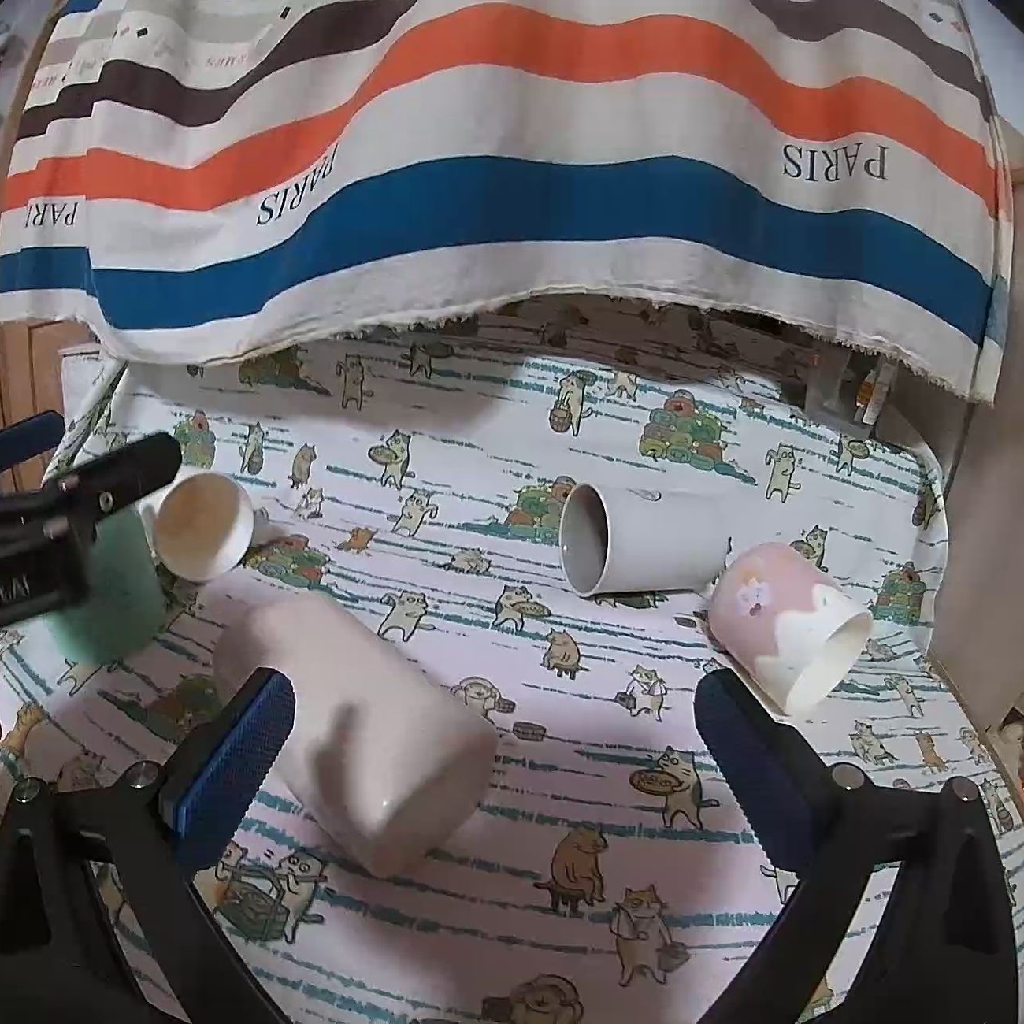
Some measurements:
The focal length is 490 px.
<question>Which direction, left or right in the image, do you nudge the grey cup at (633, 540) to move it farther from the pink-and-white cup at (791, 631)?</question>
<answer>left</answer>
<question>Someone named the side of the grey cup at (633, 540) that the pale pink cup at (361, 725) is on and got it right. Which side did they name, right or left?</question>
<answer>left</answer>
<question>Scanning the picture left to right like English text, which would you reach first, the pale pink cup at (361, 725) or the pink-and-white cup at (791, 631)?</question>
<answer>the pale pink cup</answer>
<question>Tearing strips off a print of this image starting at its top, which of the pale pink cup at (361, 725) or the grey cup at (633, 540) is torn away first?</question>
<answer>the grey cup</answer>
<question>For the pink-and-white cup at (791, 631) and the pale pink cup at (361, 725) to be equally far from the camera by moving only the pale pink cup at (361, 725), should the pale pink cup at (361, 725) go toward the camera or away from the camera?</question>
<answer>away from the camera</answer>
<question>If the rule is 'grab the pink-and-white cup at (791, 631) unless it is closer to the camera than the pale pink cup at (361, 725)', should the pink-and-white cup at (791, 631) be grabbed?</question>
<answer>yes</answer>
